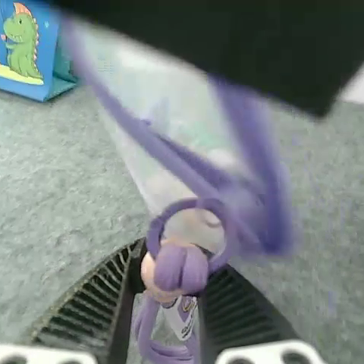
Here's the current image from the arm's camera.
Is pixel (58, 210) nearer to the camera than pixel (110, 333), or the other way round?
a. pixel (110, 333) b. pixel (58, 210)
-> a
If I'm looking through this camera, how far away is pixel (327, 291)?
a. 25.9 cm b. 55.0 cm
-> a
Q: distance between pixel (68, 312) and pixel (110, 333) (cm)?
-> 1.3 cm
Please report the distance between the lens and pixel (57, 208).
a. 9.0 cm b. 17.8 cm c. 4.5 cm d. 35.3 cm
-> d
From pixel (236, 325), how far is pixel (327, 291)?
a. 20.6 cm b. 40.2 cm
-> a
